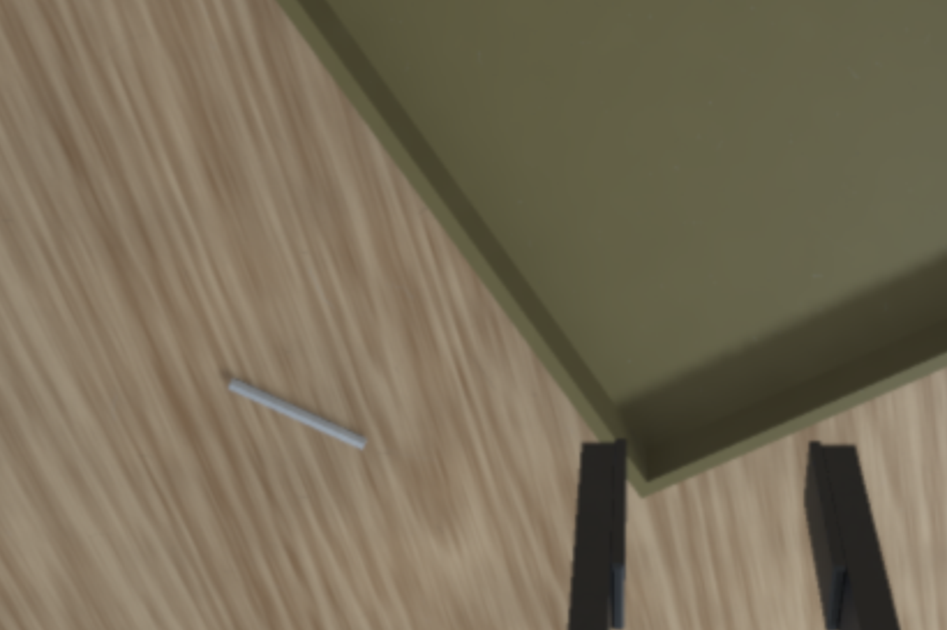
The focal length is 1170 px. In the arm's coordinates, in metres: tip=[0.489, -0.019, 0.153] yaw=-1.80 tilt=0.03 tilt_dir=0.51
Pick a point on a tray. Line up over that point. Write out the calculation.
Tray: pixel (682, 21)
Where the gripper would land: (695, 41)
Error right in the picture: about -0.004 m
Error up in the picture: about 0.005 m
Picture right, in the arm's axes = (cos(yaw), sin(yaw)) = (cos(-1.80), sin(-1.80)) = (-0.227, -0.974)
Picture up, in the arm's axes = (-sin(yaw), cos(yaw)) = (0.974, -0.227)
Move = error right * picture right + error up * picture up = -0.004 * (-0.227, -0.974) + 0.005 * (0.974, -0.227) = (0.006, 0.003) m
New position = tip + move = (0.489, -0.019) + (0.006, 0.003) = (0.495, -0.016) m
Distance to move = sqrt(0.006^2 + 0.003^2) = 0.007 m
Already lined up (within 0.02 m)? 0.007 < 0.02, so yes
